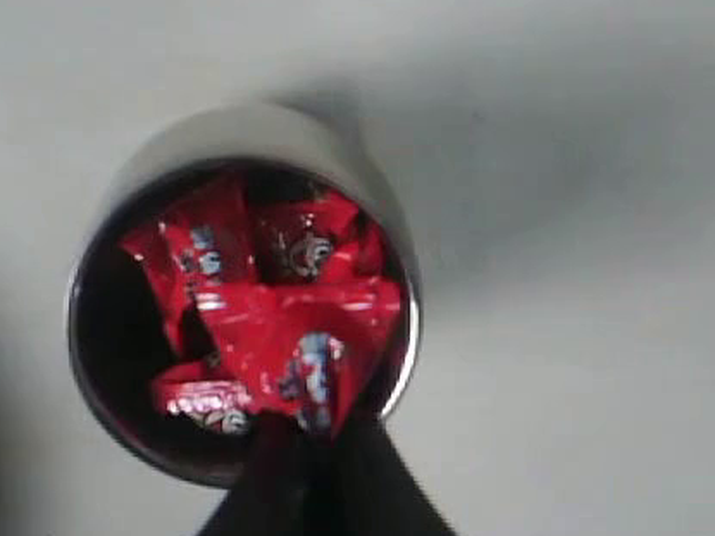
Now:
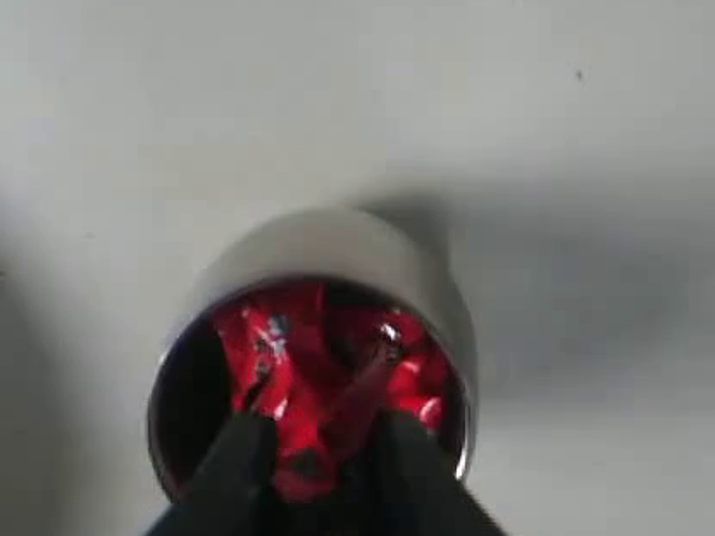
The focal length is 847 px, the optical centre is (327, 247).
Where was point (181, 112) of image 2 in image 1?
[51, 32]
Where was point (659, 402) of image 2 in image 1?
[594, 261]
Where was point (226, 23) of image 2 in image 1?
out of view
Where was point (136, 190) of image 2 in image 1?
[17, 126]
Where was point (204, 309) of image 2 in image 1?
[111, 220]
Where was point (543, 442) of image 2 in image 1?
[488, 321]
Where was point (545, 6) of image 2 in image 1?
out of view
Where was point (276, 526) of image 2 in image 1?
on the gripper
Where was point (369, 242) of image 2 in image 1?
[280, 129]
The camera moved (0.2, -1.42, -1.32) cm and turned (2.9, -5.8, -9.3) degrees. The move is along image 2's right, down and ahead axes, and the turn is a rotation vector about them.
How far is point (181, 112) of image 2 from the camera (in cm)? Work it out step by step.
Match in image 1: (51, 32)
Lens distortion: small
Without the rotation = (51, 32) rotated by (-2.9, 5.8, 9.3) degrees = (179, 48)
Shift in y = 48 - 112 = -64 px
Pixels from centre = 48 - 247 = -199 px
Depth = (focal length × move down - pixels from centre × move ahead) / shift = (847 × (-1.42) - (-199) × (-1.32)) / (-64) = (-1202.74 - 262.68) / (-64) = -1465.42 / (-64) = 22.9 cm
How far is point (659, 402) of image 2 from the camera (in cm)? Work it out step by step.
Match in image 1: (594, 261)
Lens distortion: small
Without the rotation = (594, 261) rotated by (-2.9, 5.8, 9.3) degrees = (683, 357)
Shift in y = 357 - 402 = -45 px
Pixels from centre = 357 - 247 = 110 px
Depth = (focal length × move down - pixels from centre × move ahead) / shift = (847 × (-1.42) - 110 × (-1.32)) / (-45) = (-1202.74 - (-145.2)) / (-45) = -1057.54 / (-45) = 23.5 cm
